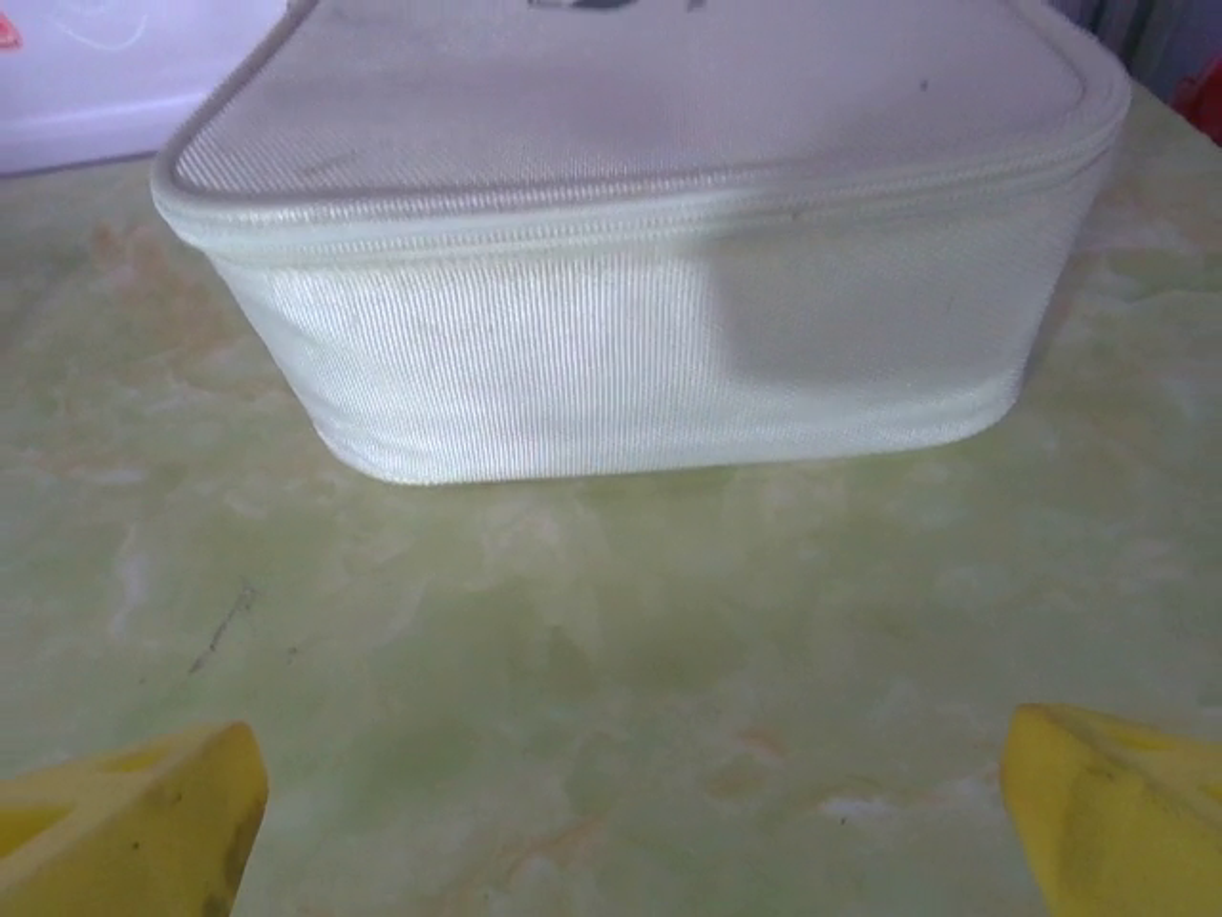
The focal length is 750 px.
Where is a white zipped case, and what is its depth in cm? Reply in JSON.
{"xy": [650, 251], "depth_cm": 16.3}
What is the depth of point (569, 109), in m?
0.180
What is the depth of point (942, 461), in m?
0.210
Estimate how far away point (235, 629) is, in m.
0.200
